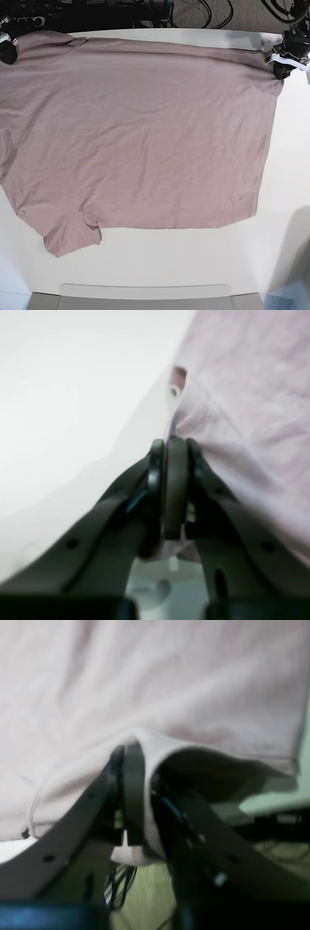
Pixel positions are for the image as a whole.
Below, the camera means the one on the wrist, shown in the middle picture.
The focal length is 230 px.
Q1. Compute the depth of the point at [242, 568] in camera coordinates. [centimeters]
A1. Approx. 6.1 cm.

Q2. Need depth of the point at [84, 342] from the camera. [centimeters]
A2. Approx. 15.7 cm.

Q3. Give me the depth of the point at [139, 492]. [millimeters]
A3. Approx. 89 mm.

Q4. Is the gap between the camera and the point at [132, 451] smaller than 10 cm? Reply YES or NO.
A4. NO.

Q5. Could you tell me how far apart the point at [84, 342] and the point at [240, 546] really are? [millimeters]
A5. Approx. 155 mm.

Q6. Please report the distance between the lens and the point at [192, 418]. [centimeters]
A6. Approx. 14.3 cm.

